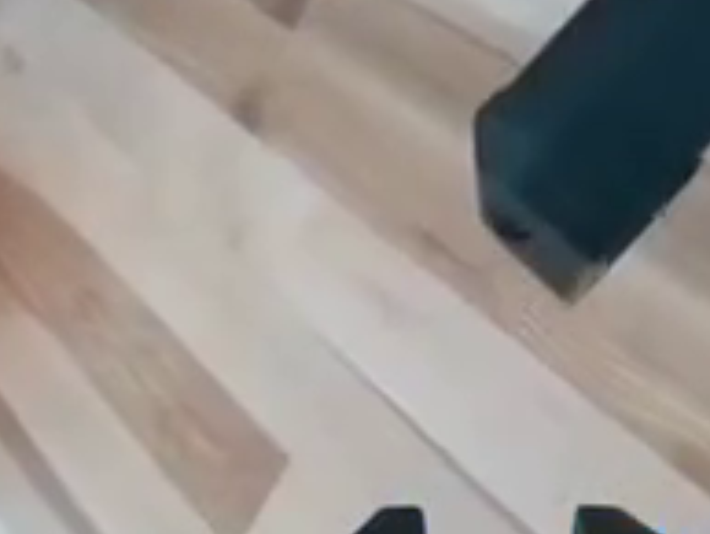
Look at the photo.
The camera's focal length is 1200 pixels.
From this vantage point, how far off is the spot at (627, 344) (centimeters)? Answer: Approximately 36.1 cm
So how far is the spot at (108, 370) from the spot at (137, 384) (centimeters)? Answer: Approximately 2.3 cm
How far does the camera sit from the spot at (575, 182) (centimeters)? Answer: Approximately 12.4 cm
Tell me the distance between the camera and the spot at (428, 138). Use centimeters. Answer: Approximately 43.7 cm
Tell me the distance between the camera and the spot at (491, 123). Use centimeters. Answer: Approximately 12.7 cm
